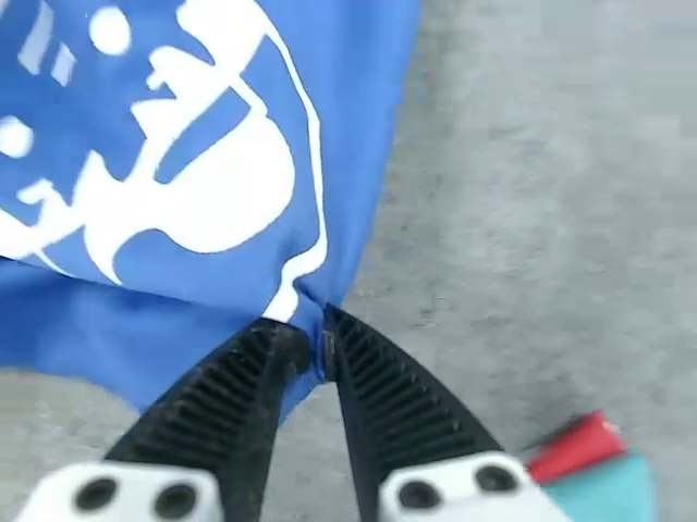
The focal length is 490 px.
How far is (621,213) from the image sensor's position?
21.5 centimetres

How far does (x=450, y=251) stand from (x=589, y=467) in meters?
0.125

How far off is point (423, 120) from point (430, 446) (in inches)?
5.41

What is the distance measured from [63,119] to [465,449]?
0.161 meters

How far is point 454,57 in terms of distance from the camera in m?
0.186

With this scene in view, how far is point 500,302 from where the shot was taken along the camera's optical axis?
22.4 cm

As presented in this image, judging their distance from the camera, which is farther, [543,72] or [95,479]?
[543,72]

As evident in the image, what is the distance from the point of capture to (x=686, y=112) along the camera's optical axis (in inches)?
7.98

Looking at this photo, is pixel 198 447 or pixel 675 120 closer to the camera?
pixel 198 447

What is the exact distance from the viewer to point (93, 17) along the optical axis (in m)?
0.159

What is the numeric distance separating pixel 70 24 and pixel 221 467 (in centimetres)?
15.1

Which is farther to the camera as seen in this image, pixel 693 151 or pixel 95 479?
pixel 693 151

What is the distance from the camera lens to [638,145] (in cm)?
20.6

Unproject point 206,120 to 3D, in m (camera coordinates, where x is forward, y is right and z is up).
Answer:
(0.166, -0.046, 0.045)

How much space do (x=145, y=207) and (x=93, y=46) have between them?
0.177ft

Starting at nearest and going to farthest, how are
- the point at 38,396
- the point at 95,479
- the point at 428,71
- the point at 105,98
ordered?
the point at 95,479 → the point at 105,98 → the point at 428,71 → the point at 38,396

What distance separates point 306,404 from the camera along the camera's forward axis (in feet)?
0.761

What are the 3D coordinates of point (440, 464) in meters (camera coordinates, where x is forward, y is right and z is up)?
(0.078, 0.015, -0.033)

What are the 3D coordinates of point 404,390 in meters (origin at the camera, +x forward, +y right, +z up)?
(0.099, 0.012, -0.028)

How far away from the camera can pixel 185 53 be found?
16.3 cm

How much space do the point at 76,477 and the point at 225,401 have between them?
29 mm

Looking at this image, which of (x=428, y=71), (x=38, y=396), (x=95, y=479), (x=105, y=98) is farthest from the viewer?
(x=38, y=396)

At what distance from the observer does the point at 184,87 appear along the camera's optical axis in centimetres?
16.4
